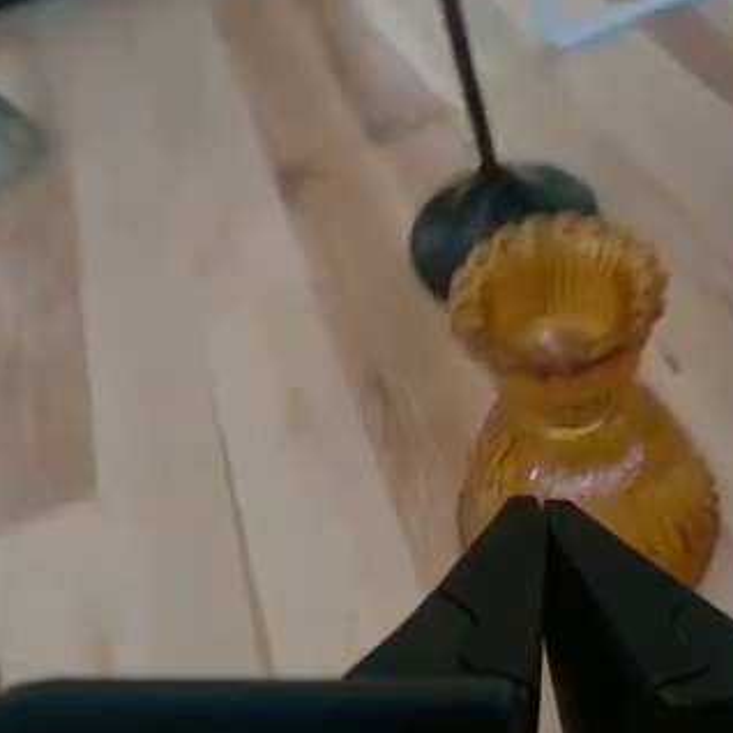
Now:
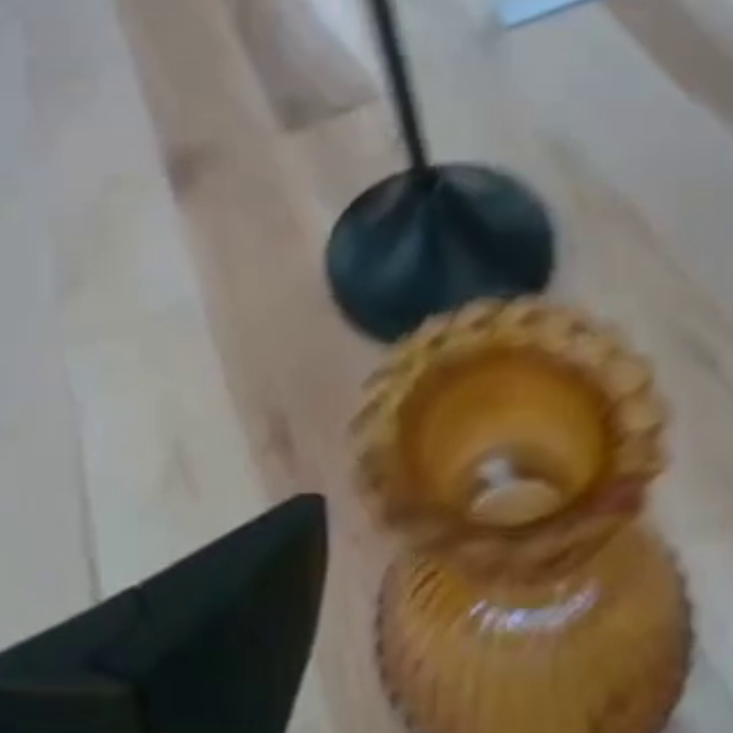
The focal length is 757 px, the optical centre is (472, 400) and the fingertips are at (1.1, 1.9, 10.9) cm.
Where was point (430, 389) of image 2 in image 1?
[500, 276]
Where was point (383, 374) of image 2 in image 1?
[465, 271]
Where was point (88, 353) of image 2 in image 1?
[221, 324]
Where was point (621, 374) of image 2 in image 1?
[633, 254]
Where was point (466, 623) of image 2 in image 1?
[532, 479]
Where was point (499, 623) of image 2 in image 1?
[556, 490]
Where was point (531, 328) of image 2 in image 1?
[570, 233]
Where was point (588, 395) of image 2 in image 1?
[610, 272]
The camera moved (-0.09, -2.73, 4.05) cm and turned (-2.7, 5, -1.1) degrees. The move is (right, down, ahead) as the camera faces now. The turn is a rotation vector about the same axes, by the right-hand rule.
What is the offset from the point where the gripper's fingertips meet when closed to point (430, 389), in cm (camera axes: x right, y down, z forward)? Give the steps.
In image 1: (500, 276)
Lens distortion: small
Corrected for the turn = (500, 276) rotated by (2.7, -5, 1.1) degrees = (437, 239)
Shift in y = 239 - 389 = -150 px
Pixels from centre = 239 - 400 = -161 px
Depth = (focal length * move down - pixels from centre * move ahead) / shift = (757 * (-2.73) - (-161) * 4.05) / (-150) = (-2066.61 - (-652.05)) / (-150) = -1414.56 / (-150) = 9.4 cm
Right of the camera = (x - centre x) * depth / focal length = (430 - 472) * 9.4 / 757 = -0.5 cm
Down from the camera = (y - centre y) * depth / focal length = (389 - 400) * 9.4 / 757 = -0.1 cm
From the fingertips = (right, down, depth) - fingertips = (-0.5, -0.1, 9.4) - (1.1, 1.9, 10.9) = (-1.6, -2.0, -1.5) cm
Is that point where the fingertips would close? no
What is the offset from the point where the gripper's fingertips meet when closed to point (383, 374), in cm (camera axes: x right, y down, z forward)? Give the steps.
In image 1: (465, 271)
Lens distortion: small
Corrected for the turn = (465, 271) rotated by (2.7, -5, 1.1) degrees = (401, 233)
Shift in y = 233 - 374 = -141 px
Pixels from centre = 233 - 400 = -167 px
Depth = (focal length * move down - pixels from centre * move ahead) / shift = (757 * (-2.73) - (-167) * 4.05) / (-141) = (-2066.61 - (-676.35)) / (-141) = -1390.26 / (-141) = 9.9 cm
Right of the camera = (x - centre x) * depth / focal length = (383 - 472) * 9.9 / 757 = -1.2 cm
Down from the camera = (y - centre y) * depth / focal length = (374 - 400) * 9.9 / 757 = -0.3 cm
From the fingertips = (right, down, depth) - fingertips = (-1.2, -0.3, 9.9) - (1.1, 1.9, 10.9) = (-2.3, -2.2, -1.0) cm
Is that point where the fingertips would close? no
